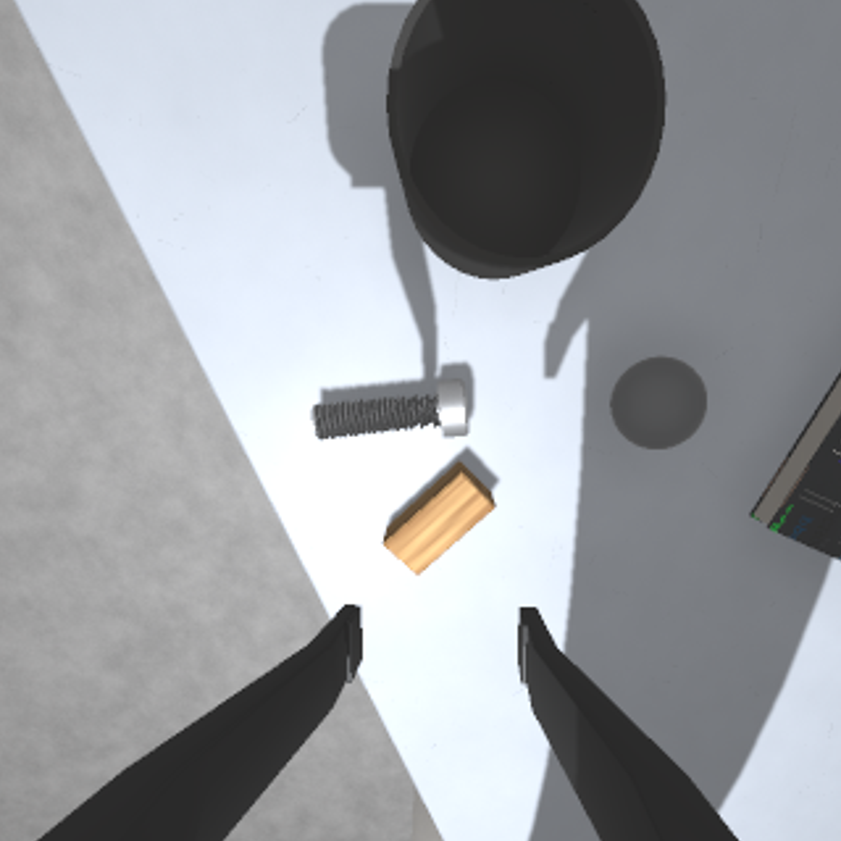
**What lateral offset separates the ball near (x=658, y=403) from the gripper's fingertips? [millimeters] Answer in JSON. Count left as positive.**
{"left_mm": -101}

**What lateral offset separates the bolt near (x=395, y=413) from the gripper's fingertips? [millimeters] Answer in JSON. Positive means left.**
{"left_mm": 32}

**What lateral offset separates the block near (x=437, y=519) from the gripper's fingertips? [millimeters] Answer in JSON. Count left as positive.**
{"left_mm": 11}

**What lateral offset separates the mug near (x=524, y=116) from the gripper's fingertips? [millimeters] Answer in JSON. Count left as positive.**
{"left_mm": -34}

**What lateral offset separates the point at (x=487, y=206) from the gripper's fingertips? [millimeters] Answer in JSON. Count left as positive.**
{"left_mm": -17}

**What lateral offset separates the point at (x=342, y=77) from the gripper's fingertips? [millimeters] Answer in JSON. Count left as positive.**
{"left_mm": 52}

